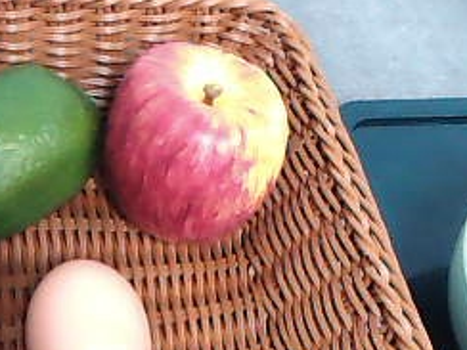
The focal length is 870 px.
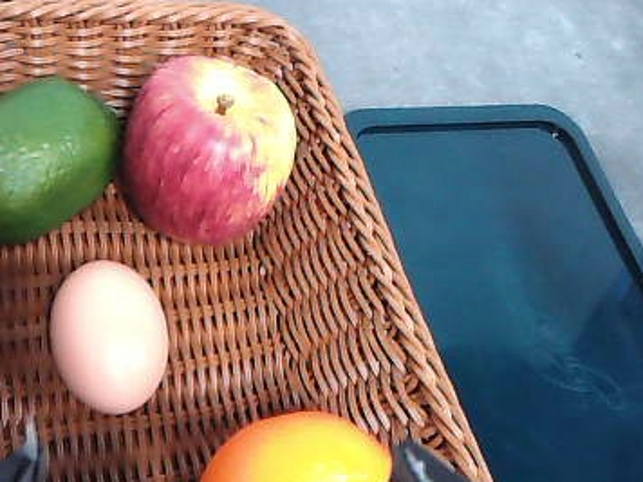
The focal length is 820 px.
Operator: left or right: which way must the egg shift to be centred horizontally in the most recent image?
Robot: right
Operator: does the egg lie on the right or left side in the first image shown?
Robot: left
